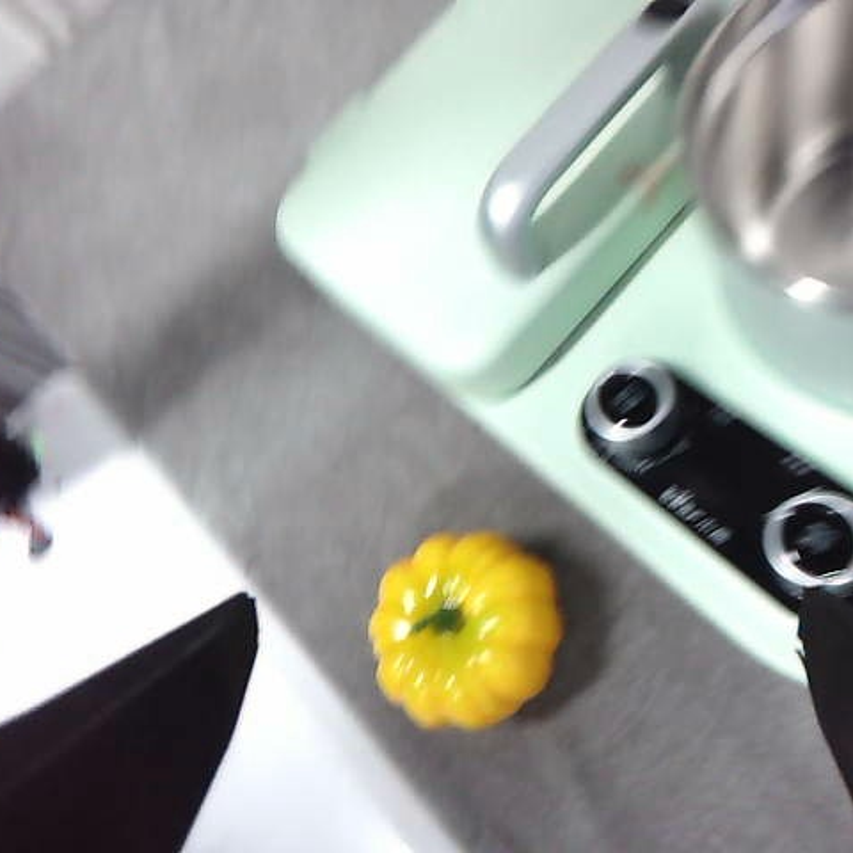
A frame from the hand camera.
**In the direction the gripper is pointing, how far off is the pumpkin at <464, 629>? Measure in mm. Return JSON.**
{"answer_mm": 163}

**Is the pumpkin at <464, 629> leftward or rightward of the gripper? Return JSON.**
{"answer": "left"}

